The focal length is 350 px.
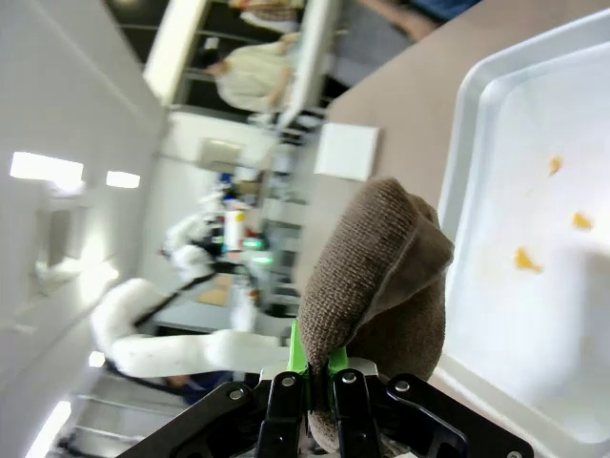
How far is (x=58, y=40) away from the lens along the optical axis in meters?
1.747

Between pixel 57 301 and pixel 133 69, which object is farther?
pixel 133 69

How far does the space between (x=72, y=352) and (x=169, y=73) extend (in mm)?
3829

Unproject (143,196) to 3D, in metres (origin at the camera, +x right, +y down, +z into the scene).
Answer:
(-2.445, -0.593, 4.872)

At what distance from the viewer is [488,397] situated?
271 millimetres

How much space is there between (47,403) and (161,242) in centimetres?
309.9

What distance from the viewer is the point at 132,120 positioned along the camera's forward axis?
3797mm

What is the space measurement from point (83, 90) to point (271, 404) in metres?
3.240

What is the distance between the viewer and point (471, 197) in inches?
14.69

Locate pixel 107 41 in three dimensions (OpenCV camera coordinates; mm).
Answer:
(-1832, -1792, 2501)

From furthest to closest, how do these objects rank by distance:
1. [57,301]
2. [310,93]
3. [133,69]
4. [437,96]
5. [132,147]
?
[132,147], [133,69], [57,301], [310,93], [437,96]

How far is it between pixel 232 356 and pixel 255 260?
63.44 inches

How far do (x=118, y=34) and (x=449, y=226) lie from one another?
3.652m

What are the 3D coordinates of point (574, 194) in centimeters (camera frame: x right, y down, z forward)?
(23.1, -3.5, 23.5)

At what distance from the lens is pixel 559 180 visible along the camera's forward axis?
25.3 cm

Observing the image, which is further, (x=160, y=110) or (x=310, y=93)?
(x=160, y=110)

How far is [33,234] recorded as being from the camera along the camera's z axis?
81.78 inches

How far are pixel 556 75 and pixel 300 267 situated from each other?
915mm

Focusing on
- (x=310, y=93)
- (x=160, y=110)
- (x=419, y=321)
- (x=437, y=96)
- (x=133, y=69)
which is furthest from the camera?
(x=160, y=110)

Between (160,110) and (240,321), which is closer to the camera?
(240,321)

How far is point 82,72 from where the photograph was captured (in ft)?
7.409

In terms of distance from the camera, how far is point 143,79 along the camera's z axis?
3738mm

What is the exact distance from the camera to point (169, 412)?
137.87 inches
